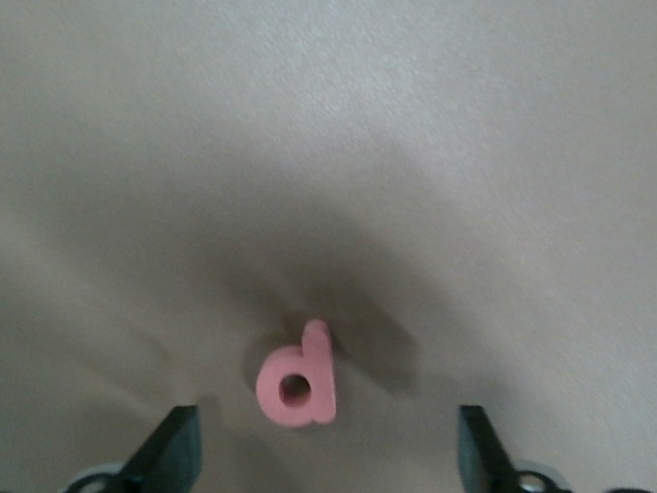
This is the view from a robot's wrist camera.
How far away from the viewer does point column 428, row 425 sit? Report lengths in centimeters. 16.9 cm from the camera.
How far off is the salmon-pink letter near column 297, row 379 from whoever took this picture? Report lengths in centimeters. The depth is 16.7 cm.
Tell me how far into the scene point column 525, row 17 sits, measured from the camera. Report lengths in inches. Close to 5.6 in.
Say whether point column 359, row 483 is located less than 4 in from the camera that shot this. no
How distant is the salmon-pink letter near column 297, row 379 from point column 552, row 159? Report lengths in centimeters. Just about 11.0 cm.
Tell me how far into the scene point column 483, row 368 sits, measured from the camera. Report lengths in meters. Roughly 0.165 m.
